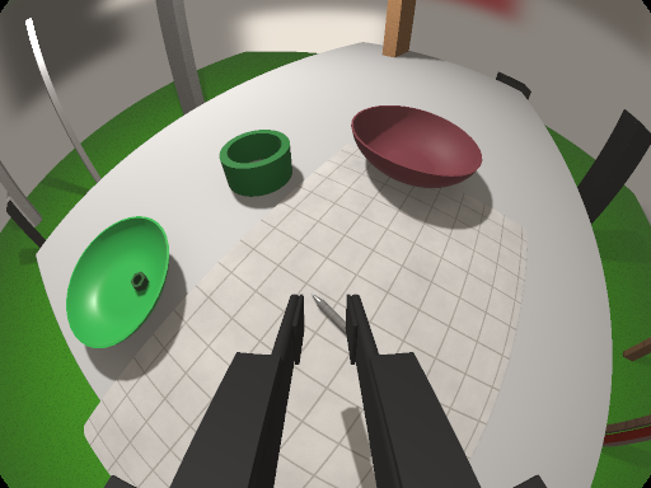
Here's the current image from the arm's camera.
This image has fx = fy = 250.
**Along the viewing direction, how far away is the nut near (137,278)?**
0.231m

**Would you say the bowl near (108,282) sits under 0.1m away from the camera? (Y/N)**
N

